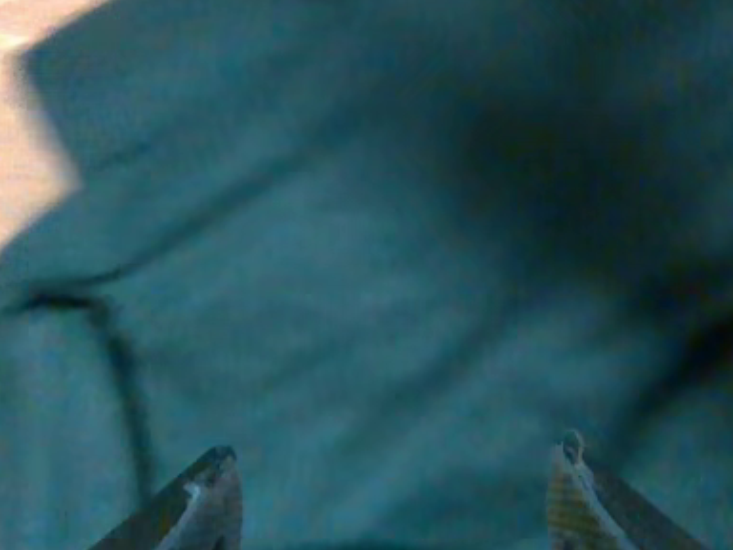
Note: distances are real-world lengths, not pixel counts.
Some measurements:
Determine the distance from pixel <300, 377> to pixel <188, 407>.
46mm.
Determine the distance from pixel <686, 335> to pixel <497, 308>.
79mm.
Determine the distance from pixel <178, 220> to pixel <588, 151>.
171mm.
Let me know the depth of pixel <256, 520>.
246mm.
